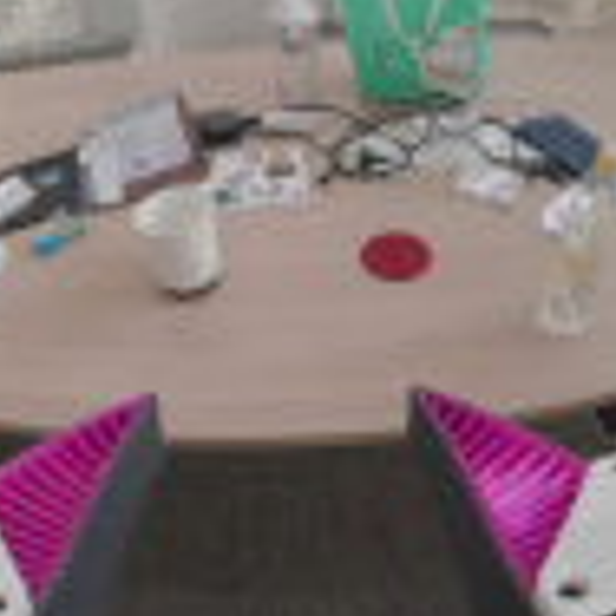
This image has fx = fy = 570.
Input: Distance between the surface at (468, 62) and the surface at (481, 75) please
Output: ~4.1 cm
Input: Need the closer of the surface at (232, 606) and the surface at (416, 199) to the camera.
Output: The surface at (416, 199)
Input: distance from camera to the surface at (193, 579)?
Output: ~110.0 cm
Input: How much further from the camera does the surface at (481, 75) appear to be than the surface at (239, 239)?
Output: ~18.4 cm
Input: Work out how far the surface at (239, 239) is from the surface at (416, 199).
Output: ~25.5 cm
